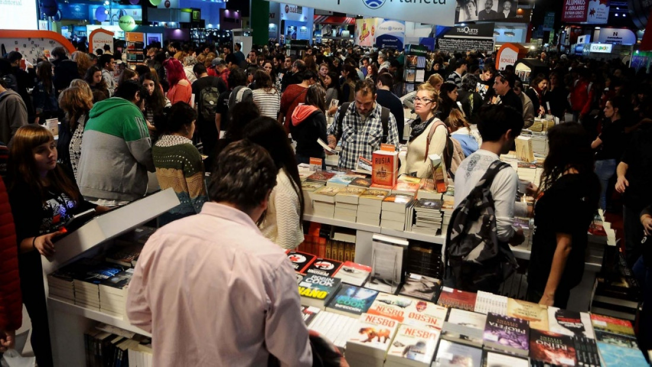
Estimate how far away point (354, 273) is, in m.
2.617
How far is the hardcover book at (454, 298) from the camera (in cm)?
239.1
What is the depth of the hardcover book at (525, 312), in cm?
227.5
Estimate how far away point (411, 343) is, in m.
1.972
